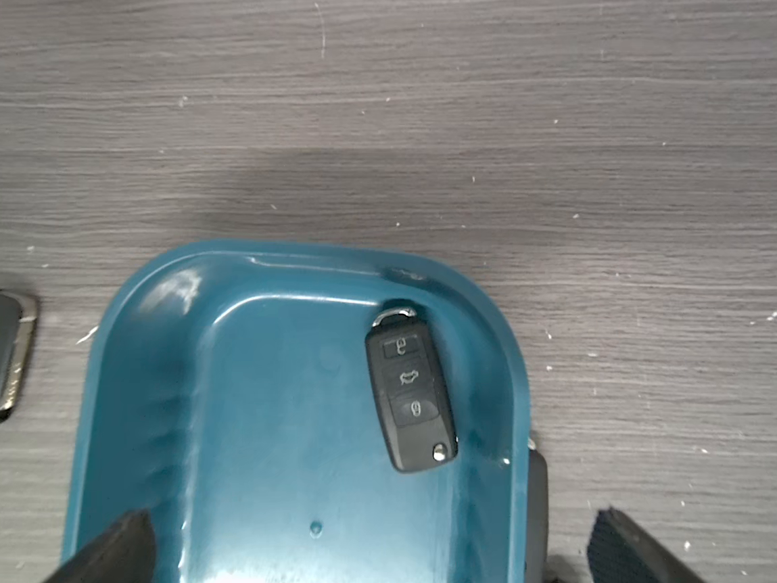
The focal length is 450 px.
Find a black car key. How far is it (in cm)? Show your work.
Position in the image: (416, 419)
Endpoints: (374, 395), (443, 381)
Size in the image = sqrt((443 - 374)^2 + (395 - 381)^2) = 70 px
Physical size: about 3.1 cm
Depth = focal length * physical size / size in the image = 450 * 3.1 / 70 = 19.9 cm
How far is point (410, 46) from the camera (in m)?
0.243
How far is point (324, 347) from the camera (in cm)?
22.7
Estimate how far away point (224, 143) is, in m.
0.247
